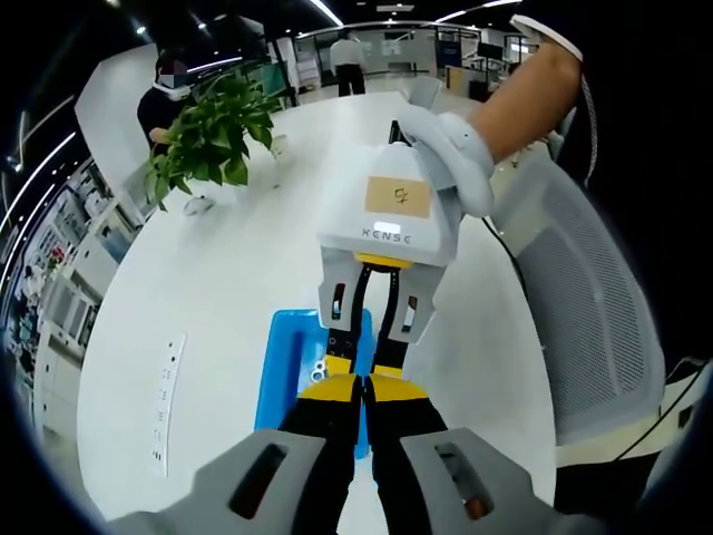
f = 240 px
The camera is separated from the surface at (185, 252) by 479 mm.
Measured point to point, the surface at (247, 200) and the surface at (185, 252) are 220 mm apart.
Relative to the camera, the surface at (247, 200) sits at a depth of 565 mm.
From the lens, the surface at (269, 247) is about 432 mm away.
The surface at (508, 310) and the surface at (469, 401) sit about 142 mm from each other.
